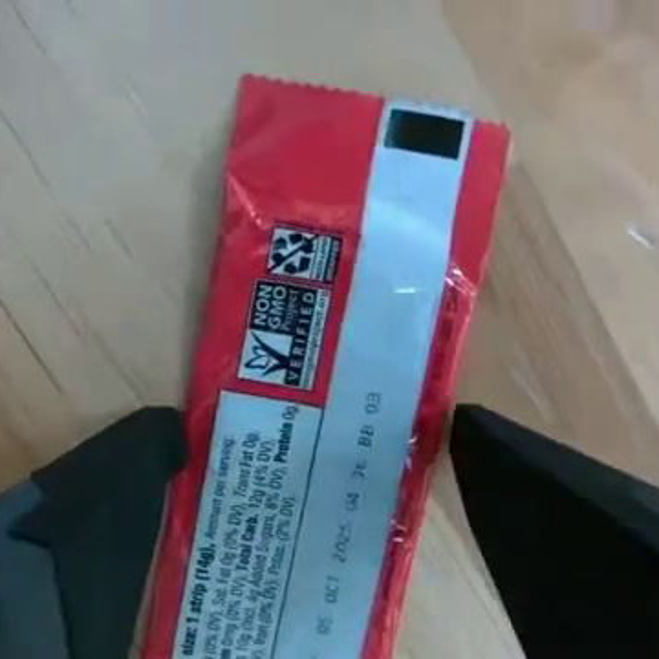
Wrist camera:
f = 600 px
> in gripper frame, up/down to the red packet @ column 365, row 172? No need to be exact. Answer in a sentence.
Moving 46 millimeters up aligns it.
> My fingers vs the red packet @ column 365, row 172: how far apart, left to right? No need to be exact. Reply in plain English.
5 millimeters to the right to line up with the red packet @ column 365, row 172.
